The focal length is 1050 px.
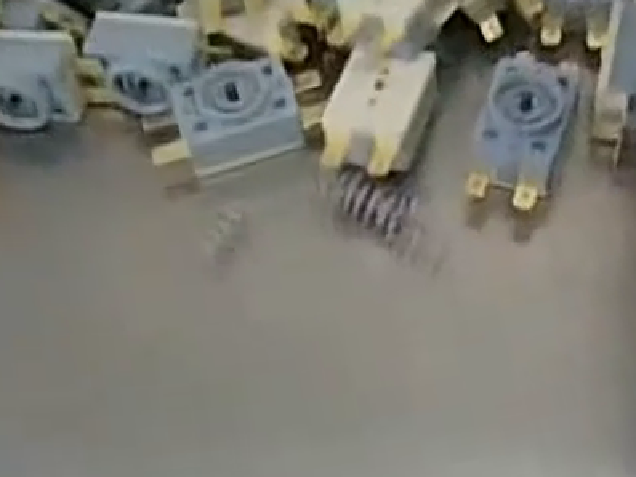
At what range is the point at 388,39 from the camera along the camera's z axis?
319mm

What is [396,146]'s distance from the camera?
310 millimetres

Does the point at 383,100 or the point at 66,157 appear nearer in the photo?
the point at 383,100

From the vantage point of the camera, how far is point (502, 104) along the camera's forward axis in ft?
1.03

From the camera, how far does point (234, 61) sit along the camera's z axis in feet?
1.09

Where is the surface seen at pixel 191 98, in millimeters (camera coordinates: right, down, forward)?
(-40, -44, 332)

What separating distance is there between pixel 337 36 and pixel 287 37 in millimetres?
24

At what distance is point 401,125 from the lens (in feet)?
1.02

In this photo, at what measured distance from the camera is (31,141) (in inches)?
14.84

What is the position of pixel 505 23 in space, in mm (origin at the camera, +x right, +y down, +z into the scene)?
(63, -72, 348)

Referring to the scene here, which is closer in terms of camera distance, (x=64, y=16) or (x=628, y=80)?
(x=628, y=80)

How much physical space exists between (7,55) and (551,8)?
177 millimetres

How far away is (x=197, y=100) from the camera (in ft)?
1.09

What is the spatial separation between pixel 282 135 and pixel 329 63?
0.03 m

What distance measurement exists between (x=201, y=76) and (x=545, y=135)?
0.358 ft

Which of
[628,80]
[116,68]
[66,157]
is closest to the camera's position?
[628,80]

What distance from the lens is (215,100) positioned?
329mm

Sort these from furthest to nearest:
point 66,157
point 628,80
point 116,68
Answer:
point 66,157
point 116,68
point 628,80

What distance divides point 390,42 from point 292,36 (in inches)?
1.53

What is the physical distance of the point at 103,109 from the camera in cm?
36.4

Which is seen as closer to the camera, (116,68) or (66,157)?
(116,68)

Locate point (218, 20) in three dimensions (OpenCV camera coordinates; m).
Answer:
(-0.032, -0.070, 0.334)
